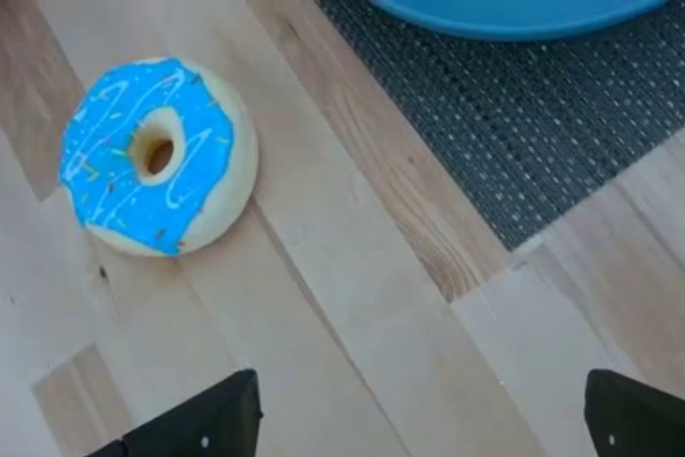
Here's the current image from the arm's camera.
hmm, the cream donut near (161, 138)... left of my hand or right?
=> left
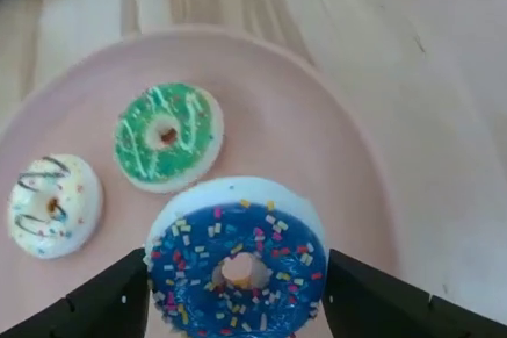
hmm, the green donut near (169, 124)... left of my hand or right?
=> left
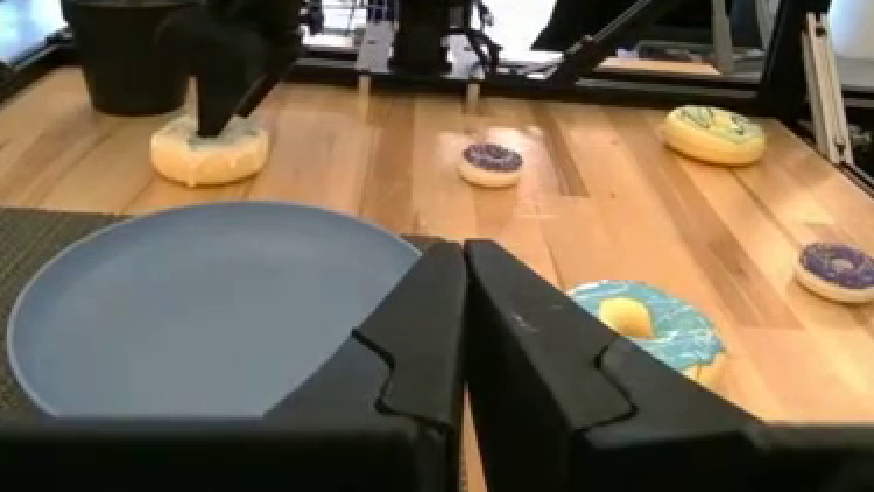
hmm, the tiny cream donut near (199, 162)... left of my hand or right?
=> left
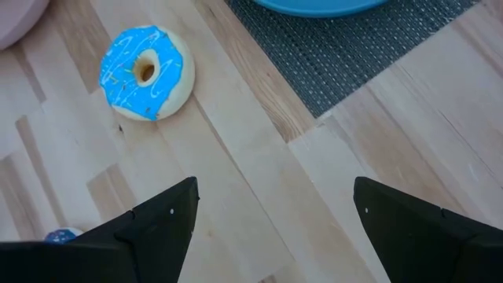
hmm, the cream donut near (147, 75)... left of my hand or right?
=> left
